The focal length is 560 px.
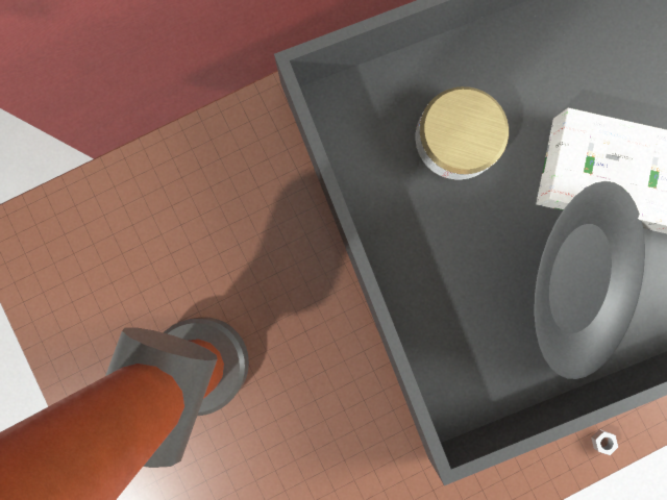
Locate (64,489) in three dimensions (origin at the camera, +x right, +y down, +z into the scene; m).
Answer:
(-0.089, 0.079, 0.185)

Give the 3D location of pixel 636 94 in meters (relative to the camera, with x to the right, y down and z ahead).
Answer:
(0.308, -0.158, 0.568)

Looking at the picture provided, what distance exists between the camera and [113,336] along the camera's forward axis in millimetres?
550

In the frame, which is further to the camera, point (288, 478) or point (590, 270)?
point (288, 478)

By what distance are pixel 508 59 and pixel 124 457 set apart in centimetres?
50.9

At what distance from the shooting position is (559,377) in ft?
1.802

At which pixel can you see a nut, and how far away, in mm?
(610, 445), 544 mm

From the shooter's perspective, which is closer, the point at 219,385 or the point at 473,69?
the point at 219,385

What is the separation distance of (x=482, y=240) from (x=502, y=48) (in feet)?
0.648

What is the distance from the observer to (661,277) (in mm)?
557

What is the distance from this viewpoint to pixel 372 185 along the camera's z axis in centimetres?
55.9

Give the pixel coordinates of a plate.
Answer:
(589, 279)

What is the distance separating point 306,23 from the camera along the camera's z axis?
39.55 inches

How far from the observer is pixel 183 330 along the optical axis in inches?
20.34

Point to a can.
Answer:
(462, 132)

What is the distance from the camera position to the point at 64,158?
1.201 metres

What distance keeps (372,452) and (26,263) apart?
389 mm

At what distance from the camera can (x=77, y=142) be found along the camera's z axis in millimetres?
1020

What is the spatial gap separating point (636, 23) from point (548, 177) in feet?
0.639
